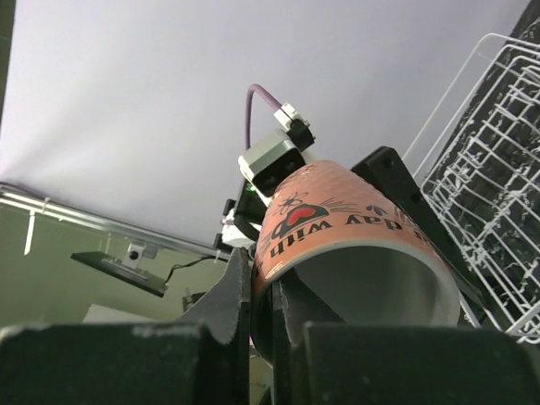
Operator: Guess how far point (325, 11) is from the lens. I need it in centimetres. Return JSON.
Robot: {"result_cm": 73.1}
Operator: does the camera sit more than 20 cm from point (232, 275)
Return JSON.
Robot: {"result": false}
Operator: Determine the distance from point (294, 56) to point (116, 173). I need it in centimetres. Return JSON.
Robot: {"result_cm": 48.7}
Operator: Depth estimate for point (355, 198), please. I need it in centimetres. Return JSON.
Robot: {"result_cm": 12.8}
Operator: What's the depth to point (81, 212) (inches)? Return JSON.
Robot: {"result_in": 34.4}
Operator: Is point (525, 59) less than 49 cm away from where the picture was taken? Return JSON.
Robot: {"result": false}
